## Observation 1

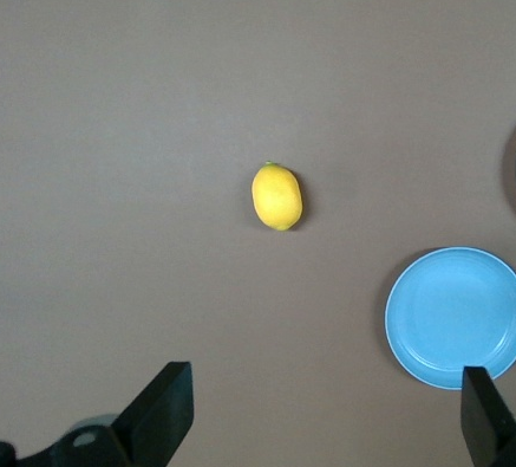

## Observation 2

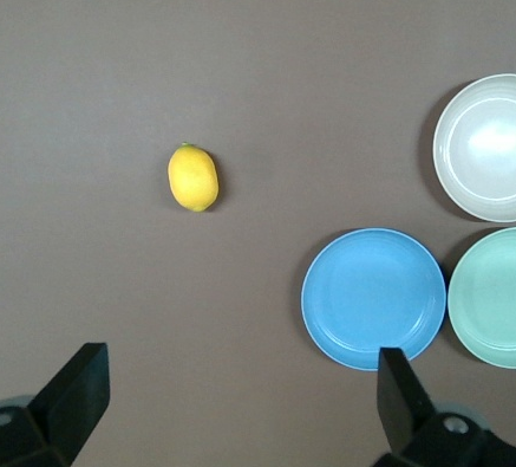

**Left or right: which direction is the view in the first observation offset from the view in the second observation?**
left

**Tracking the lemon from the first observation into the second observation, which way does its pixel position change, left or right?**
left

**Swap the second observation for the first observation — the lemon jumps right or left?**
right

